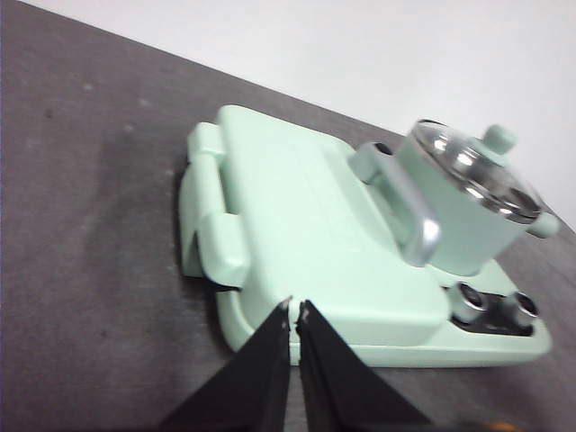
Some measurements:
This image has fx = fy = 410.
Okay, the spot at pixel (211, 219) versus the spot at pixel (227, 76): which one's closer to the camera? spot at pixel (211, 219)
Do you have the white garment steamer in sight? Nope
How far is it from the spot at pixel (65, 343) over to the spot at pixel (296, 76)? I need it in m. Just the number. 0.619
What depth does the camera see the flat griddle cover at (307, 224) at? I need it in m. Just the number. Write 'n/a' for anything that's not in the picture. 0.308
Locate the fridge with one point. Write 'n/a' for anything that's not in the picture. n/a
